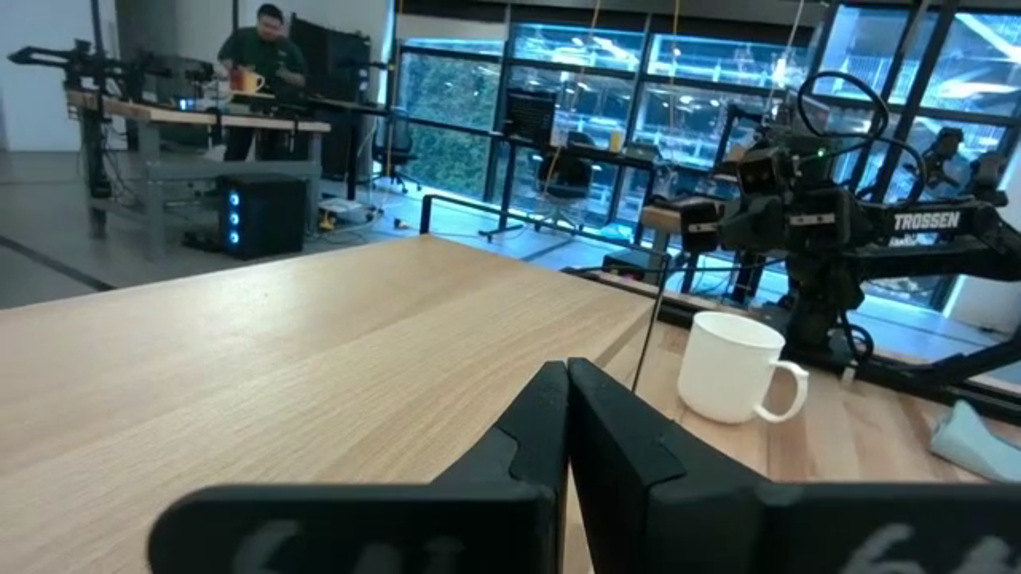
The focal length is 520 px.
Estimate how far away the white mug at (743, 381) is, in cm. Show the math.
True span ≈ 10.5 cm
Endpoints: (733, 423), (758, 323)
Span in pixels = √((758 - 733)² + (423 - 323)²) = 103 px
Depth = focal length × true span / span in pixels = 520 × 10.5 / 103 = 53.0 cm
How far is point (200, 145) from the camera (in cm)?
315.6
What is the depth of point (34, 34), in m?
3.557
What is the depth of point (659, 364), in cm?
63.2
